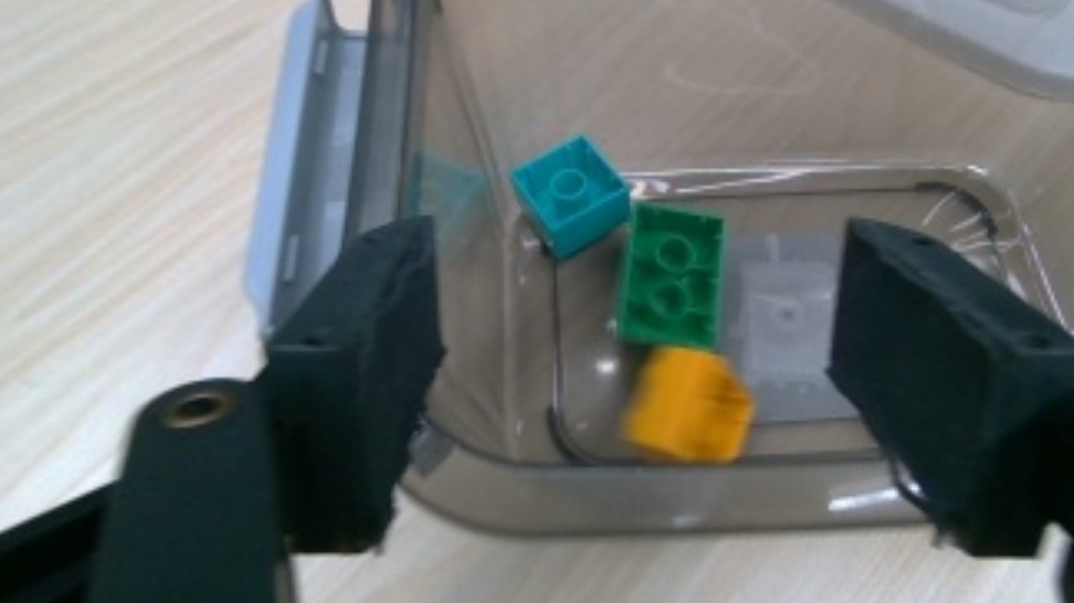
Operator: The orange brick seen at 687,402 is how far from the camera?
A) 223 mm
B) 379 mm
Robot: A
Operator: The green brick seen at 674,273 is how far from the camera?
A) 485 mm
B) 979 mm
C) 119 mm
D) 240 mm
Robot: D
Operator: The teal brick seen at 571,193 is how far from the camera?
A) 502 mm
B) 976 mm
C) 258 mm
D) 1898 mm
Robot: C
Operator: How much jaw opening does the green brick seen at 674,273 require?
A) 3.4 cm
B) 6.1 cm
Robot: A
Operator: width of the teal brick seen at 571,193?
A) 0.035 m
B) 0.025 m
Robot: A
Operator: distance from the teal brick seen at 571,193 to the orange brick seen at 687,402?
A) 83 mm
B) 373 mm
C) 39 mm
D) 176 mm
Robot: A
